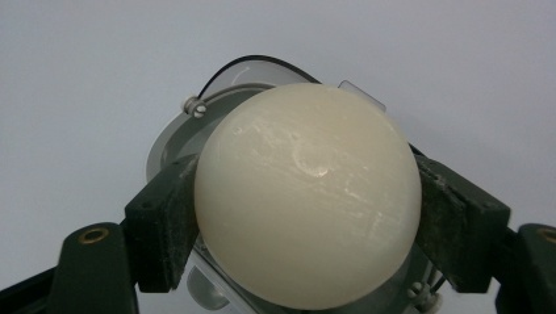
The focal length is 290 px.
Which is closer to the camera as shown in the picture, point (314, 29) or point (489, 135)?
point (489, 135)

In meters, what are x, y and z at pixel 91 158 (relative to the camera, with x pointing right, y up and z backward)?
(-0.122, -0.001, -0.186)

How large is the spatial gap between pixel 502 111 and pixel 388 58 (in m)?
0.07

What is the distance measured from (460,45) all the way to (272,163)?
0.18 metres

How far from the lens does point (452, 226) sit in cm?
7.3

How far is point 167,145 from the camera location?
0.416 ft

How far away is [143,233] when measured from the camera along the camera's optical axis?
0.215 ft

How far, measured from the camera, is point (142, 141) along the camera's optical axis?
186 millimetres

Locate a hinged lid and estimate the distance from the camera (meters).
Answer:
[217, 104], 0.139 meters

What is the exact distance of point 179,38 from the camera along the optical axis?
21.2 cm

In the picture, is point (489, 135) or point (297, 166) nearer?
point (297, 166)

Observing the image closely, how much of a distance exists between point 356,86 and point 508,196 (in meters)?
0.10

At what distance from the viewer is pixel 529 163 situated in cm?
15.8

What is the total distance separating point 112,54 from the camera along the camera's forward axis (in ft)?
0.70

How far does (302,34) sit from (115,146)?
0.15m

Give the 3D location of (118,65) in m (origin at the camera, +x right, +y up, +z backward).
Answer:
(-0.117, 0.068, -0.210)

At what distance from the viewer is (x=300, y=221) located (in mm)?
72

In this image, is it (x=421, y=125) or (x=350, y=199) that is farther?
(x=421, y=125)
